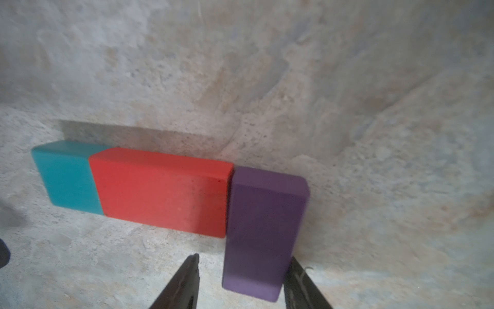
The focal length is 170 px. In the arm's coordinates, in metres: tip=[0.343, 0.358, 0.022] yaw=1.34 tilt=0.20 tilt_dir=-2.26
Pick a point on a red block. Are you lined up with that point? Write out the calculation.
Red block: at (162, 190)
Spot straight below the gripper: (241, 261)
Error right in the picture ≈ -0.032 m
Error up in the picture ≈ 0.044 m
Picture right, in the arm's axes = (cos(yaw), sin(yaw)) = (cos(1.34), sin(1.34)) = (0.229, 0.973)
Picture up, in the arm's axes = (-sin(yaw), cos(yaw)) = (-0.973, 0.229)
Move = error right · picture right + error up · picture up = -0.032 · (0.229, 0.973) + 0.044 · (-0.973, 0.229) = (-0.050, -0.021) m
New position = tip + move = (0.343, 0.358) + (-0.050, -0.021) = (0.293, 0.337) m
Distance to move = √((-0.050)² + (-0.021)²) = 0.054 m
Lined up (within 0.02 m)? 0.054 ≥ 0.02, so no
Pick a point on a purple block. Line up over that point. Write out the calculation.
Purple block: at (253, 216)
Spot straight below the gripper: (241, 261)
Error right in the picture ≈ 0.007 m
Error up in the picture ≈ 0.037 m
Picture right, in the arm's axes = (cos(yaw), sin(yaw)) = (cos(1.34), sin(1.34)) = (0.229, 0.973)
Picture up, in the arm's axes = (-sin(yaw), cos(yaw)) = (-0.973, 0.229)
Move = error right · picture right + error up · picture up = 0.007 · (0.229, 0.973) + 0.037 · (-0.973, 0.229) = (-0.034, 0.015) m
New position = tip + move = (0.343, 0.358) + (-0.034, 0.015) = (0.309, 0.373) m
Distance to move = √((-0.034)² + 0.015²) = 0.037 m
Lined up already (within 0.02 m)? 0.037 ≥ 0.02, so no
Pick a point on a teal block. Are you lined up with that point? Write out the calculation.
Teal block: at (60, 158)
Spot straight below the gripper: (241, 261)
Error right in the picture ≈ -0.079 m
Error up in the picture ≈ 0.054 m
Picture right, in the arm's axes = (cos(yaw), sin(yaw)) = (cos(1.34), sin(1.34)) = (0.229, 0.973)
Picture up, in the arm's axes = (-sin(yaw), cos(yaw)) = (-0.973, 0.229)
Move = error right · picture right + error up · picture up = -0.079 · (0.229, 0.973) + 0.054 · (-0.973, 0.229) = (-0.071, -0.065) m
New position = tip + move = (0.343, 0.358) + (-0.071, -0.065) = (0.272, 0.293) m
Distance to move = √((-0.071)² + (-0.065)²) = 0.096 m
Lined up (within 0.02 m)? 0.096 ≥ 0.02, so no
